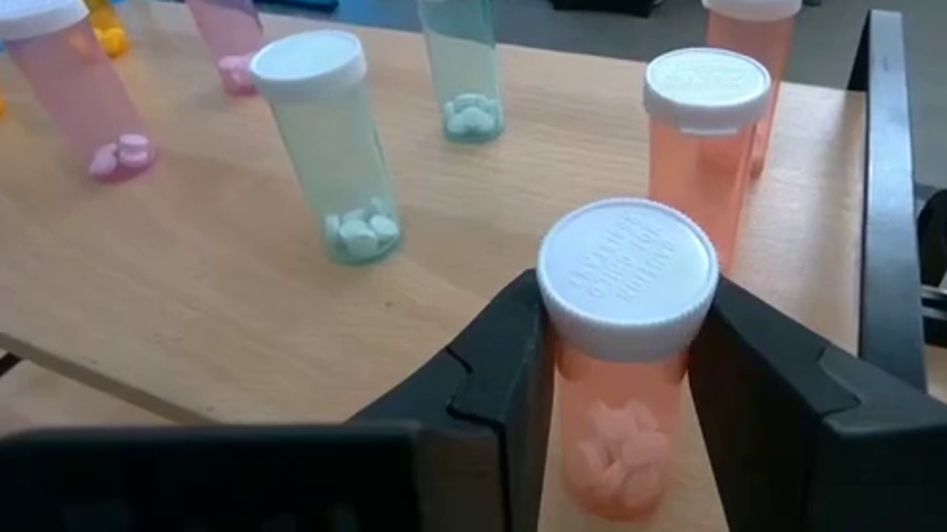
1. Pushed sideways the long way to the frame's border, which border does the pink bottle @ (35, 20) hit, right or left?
right
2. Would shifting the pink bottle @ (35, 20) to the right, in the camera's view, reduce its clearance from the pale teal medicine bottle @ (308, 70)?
yes
